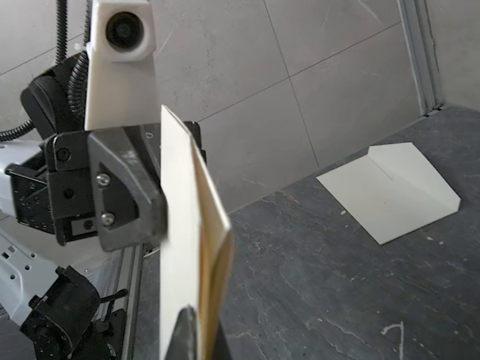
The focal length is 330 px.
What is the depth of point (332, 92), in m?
0.74
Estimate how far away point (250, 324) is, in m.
0.43
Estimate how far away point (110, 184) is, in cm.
17.8
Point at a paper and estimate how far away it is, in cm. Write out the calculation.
Position in the image: (389, 187)
Edge pixels: (356, 220), (426, 160)
Apparent size = √((426 - 356)² + (220 - 160)²) = 92 px
Actual size ≈ 13.7 cm
Depth = focal length × actual size / apparent size = 330 × 13.7 / 92 = 49.1 cm
